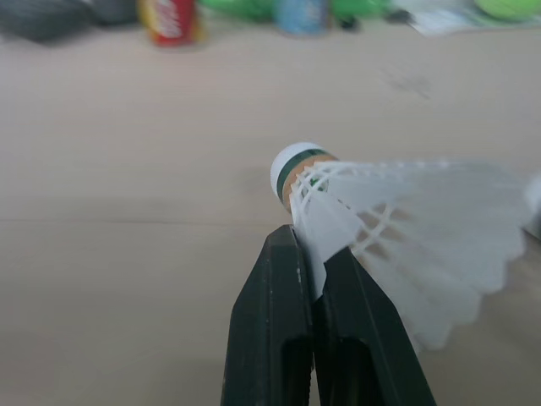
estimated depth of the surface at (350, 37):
34.8 centimetres
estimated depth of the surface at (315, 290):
7.0 centimetres
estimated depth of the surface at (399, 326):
6.2 centimetres
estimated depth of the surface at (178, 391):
7.2 centimetres
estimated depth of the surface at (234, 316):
6.3 centimetres
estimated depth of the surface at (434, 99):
22.0 centimetres
